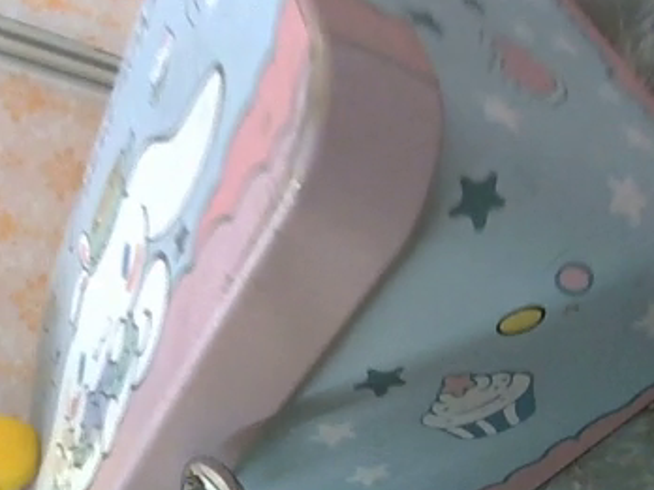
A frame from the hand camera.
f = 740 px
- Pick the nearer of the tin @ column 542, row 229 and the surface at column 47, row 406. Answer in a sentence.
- Between the tin @ column 542, row 229 and the surface at column 47, row 406, the one more in the foreground is the tin @ column 542, row 229.
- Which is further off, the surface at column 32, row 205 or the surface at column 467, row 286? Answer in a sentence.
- Checking the surface at column 32, row 205 against the surface at column 467, row 286, the farther from the camera turns out to be the surface at column 32, row 205.
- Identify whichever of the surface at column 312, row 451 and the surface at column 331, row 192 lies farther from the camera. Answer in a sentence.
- Of the pair the surface at column 312, row 451 and the surface at column 331, row 192, the one farther out is the surface at column 312, row 451.
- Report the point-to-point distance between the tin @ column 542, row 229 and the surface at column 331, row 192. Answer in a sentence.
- The distance of the tin @ column 542, row 229 from the surface at column 331, row 192 is about 2.8 centimetres.
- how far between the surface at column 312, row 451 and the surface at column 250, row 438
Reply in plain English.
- Straight-line distance, the surface at column 312, row 451 to the surface at column 250, row 438: 1.1 centimetres.
